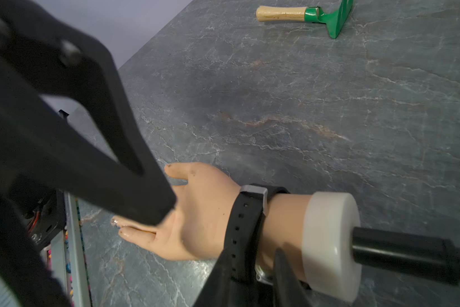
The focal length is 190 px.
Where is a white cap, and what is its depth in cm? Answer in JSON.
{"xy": [331, 232], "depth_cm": 8.4}
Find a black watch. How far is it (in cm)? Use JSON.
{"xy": [249, 209], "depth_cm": 11.1}
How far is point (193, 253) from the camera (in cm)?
14.5
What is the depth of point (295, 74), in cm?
25.0
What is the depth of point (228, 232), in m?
0.109
